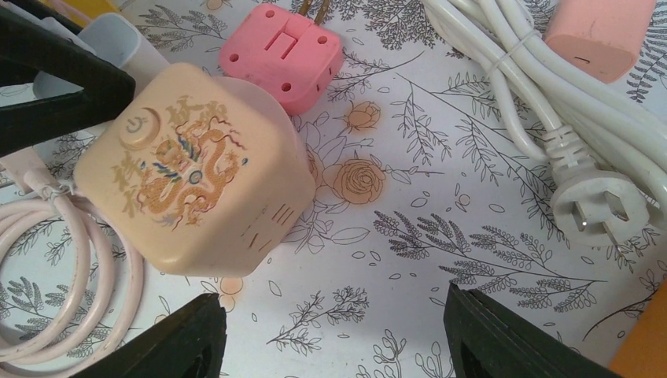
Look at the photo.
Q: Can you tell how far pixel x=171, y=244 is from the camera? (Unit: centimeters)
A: 9.7 centimeters
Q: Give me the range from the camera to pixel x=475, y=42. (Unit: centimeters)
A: 17.0 centimeters
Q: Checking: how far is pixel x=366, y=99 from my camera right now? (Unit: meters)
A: 0.200 meters
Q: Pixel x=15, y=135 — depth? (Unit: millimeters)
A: 99 millimeters
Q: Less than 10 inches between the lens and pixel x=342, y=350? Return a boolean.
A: True
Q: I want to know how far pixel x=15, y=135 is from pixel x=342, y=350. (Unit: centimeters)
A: 15.1 centimeters
